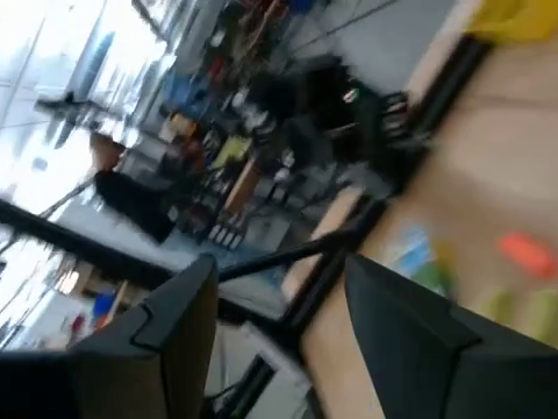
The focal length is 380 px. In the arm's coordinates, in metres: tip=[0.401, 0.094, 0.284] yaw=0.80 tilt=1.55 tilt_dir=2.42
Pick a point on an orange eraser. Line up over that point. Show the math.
Orange eraser: at (527, 251)
Spot straight below the gripper: right of the picture
Error right in the picture ≈ 0.014 m (measured in the arm's xy plane; from this camera angle, the point appears left of the landing spot)
Error up in the picture ≈ 0.215 m
Picture right, in the arm's axes = (cos(yaw), sin(yaw)) = (cos(0.80), sin(0.80)) = (0.697, 0.717)
Picture up, in the arm's axes = (-sin(yaw), cos(yaw)) = (-0.717, 0.697)
Move = error right · picture right + error up · picture up = 0.014 · (0.697, 0.717) + 0.215 · (-0.717, 0.697) = (-0.144, 0.160) m
Goal = tip + move = (0.401, 0.094) + (-0.144, 0.160) = (0.257, 0.254) m
Distance to move = √((-0.144)² + 0.160²) = 0.215 m
Lined up already (within 0.02 m)? 0.215 ≥ 0.02, so no
